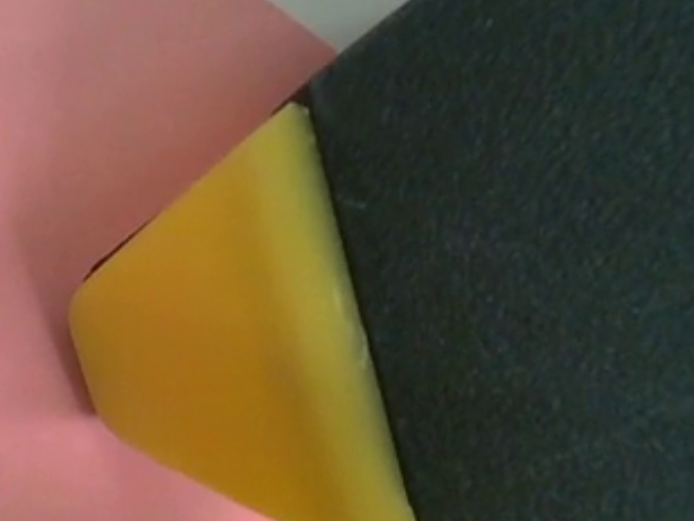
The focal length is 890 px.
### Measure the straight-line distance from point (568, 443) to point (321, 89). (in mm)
30 mm

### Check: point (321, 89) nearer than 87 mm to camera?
yes

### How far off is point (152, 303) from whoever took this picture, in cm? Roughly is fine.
8 cm

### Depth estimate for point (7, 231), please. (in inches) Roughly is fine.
4 in

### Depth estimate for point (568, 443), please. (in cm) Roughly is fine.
6 cm

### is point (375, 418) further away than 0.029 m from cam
yes

